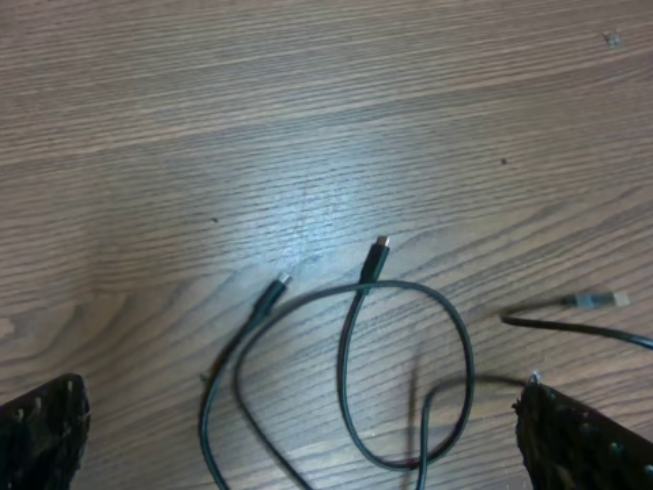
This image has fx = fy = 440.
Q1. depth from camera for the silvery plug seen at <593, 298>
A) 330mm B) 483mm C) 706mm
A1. A

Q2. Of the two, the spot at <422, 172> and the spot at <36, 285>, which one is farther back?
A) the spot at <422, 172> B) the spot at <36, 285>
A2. A

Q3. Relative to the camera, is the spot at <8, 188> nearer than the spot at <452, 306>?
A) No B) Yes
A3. B

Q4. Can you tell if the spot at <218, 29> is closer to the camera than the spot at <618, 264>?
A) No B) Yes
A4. B

